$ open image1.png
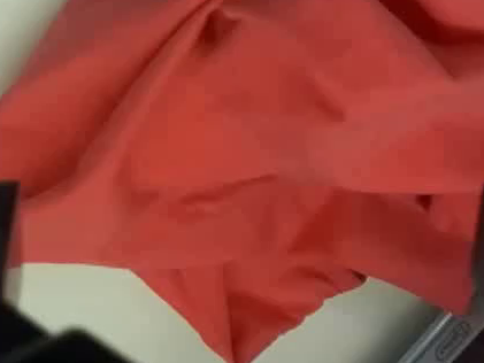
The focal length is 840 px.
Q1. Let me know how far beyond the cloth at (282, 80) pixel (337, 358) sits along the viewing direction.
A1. about 21.6 centimeters

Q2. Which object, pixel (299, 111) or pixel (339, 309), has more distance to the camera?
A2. pixel (339, 309)

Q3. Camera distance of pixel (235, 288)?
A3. about 47.5 centimeters

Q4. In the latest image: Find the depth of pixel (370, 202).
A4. about 46.6 centimeters

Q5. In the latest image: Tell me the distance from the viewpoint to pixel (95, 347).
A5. about 9.7 centimeters

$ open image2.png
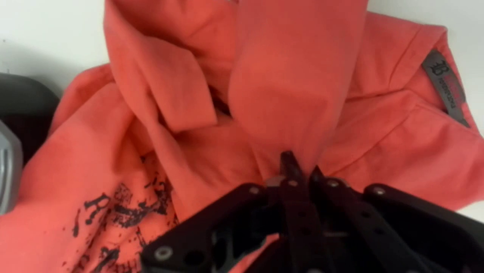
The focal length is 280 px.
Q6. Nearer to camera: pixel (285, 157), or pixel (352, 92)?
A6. pixel (285, 157)

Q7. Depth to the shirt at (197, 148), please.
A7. about 19.2 centimeters

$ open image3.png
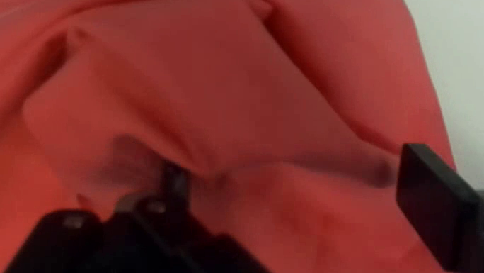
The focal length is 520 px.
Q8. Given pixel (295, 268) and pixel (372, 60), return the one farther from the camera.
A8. pixel (372, 60)

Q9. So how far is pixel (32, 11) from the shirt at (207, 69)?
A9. about 5.8 centimeters

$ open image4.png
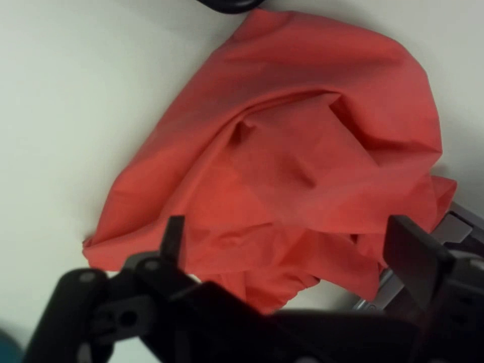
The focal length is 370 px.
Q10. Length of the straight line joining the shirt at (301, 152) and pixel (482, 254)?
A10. about 19.2 centimeters

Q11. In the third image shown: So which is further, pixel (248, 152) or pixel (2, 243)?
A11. pixel (2, 243)

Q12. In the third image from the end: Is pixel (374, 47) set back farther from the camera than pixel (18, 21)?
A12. no

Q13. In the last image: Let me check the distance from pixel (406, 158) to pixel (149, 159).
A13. about 19.5 centimeters

